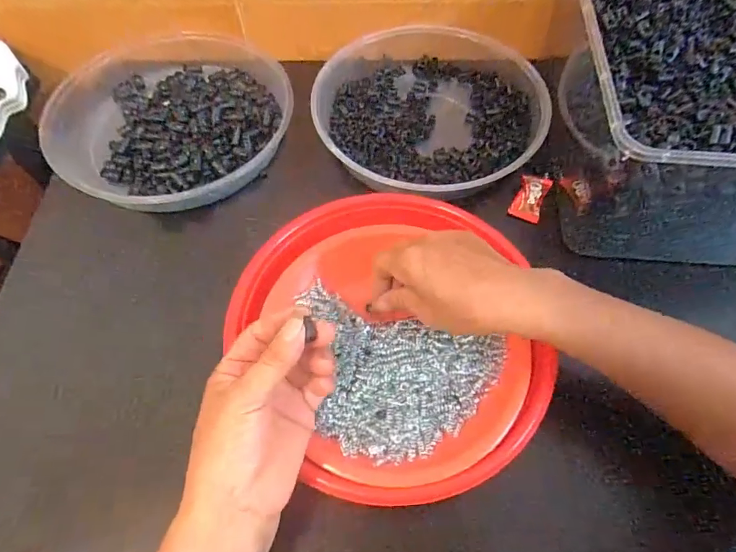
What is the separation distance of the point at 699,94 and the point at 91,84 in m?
0.601

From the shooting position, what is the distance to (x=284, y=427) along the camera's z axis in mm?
269

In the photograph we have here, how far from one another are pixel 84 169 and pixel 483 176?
37.1cm

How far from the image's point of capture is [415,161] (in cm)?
44.0

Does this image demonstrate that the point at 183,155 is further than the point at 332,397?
Yes

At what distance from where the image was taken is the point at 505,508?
407mm

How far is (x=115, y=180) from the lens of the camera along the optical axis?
1.449 feet

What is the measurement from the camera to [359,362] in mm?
330

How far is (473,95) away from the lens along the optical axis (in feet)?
1.574

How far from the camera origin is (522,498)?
0.401 metres

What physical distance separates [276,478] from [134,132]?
1.206 ft

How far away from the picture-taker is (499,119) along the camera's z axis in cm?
45.3

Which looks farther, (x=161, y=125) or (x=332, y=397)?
(x=161, y=125)

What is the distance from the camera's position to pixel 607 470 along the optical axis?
358mm

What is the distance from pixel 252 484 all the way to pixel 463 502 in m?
0.264

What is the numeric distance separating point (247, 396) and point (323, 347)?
0.178 ft

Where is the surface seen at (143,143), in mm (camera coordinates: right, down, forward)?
(-218, -129, 439)

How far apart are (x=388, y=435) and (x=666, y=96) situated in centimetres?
36.9

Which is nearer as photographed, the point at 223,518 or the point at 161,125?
the point at 223,518

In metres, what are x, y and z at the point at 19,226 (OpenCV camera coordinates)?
(-0.414, -0.059, 0.536)

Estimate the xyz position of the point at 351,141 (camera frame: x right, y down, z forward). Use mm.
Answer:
(-16, -133, 446)

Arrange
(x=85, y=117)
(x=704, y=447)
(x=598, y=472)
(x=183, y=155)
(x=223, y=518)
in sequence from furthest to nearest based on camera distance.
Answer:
1. (x=85, y=117)
2. (x=183, y=155)
3. (x=598, y=472)
4. (x=704, y=447)
5. (x=223, y=518)

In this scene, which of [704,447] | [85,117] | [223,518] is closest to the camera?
[223,518]
